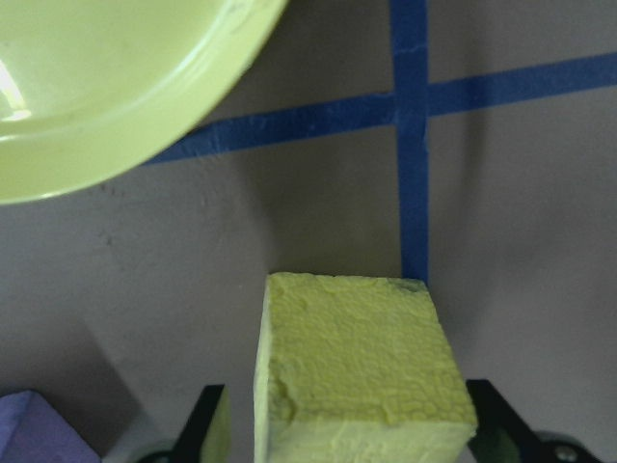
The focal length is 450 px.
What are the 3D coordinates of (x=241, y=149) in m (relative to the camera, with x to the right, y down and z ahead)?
(-0.022, -0.025, 0.137)

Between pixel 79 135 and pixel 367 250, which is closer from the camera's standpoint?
pixel 79 135

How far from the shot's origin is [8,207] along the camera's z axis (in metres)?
0.142

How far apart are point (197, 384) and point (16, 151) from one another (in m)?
0.119

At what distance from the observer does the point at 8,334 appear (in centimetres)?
17.0

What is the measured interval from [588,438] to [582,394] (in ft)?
0.142

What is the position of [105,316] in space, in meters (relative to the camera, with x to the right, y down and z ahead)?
(-0.079, 0.033, 0.169)

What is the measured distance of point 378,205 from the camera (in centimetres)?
15.2

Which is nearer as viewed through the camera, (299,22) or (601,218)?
(299,22)

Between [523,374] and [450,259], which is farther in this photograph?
[523,374]

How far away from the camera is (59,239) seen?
149 mm

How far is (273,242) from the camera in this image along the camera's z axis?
0.516 feet

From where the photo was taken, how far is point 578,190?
0.156m

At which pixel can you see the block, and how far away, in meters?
(356,367), 0.129 meters

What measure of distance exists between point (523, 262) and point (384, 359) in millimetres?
75

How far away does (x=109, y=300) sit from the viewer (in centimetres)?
16.5

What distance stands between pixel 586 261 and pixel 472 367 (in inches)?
2.66

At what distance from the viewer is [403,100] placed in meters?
0.133
